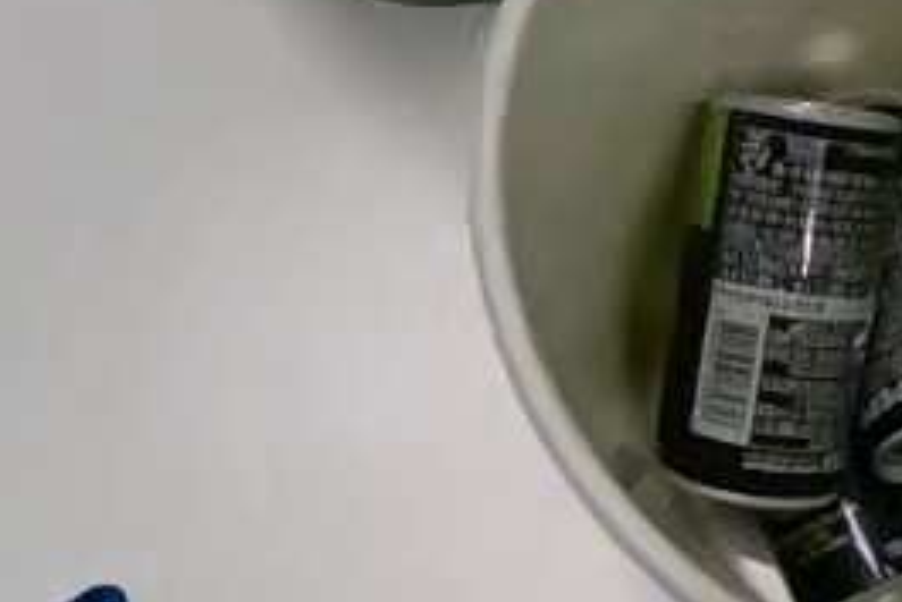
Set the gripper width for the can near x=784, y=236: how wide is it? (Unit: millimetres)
53 mm
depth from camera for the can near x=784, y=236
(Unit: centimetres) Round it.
34 cm
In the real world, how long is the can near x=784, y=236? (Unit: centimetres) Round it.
11 cm
